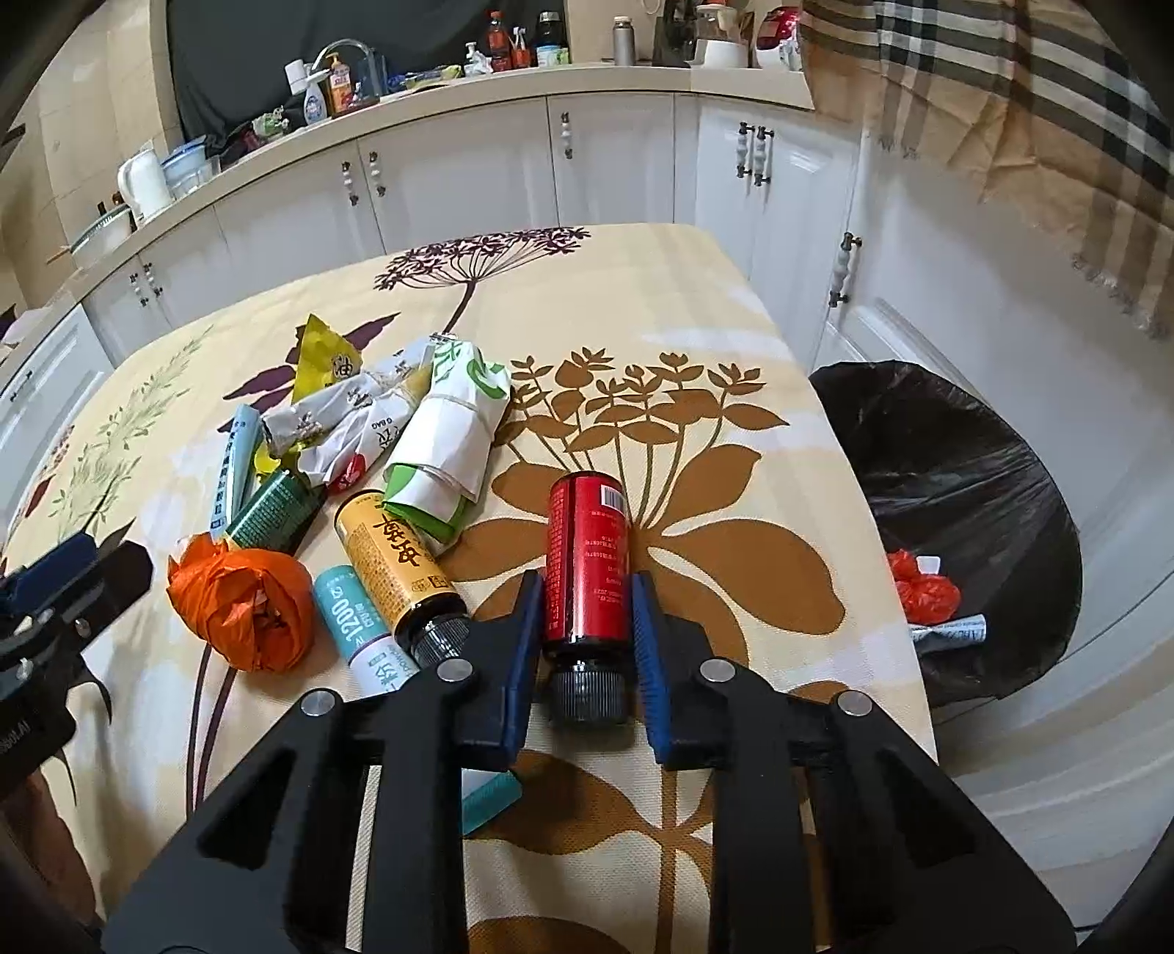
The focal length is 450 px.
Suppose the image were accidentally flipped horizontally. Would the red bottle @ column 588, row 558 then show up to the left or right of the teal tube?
Left.
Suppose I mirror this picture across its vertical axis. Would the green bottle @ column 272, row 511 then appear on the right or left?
Right.
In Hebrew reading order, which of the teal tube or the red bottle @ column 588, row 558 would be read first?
The red bottle.
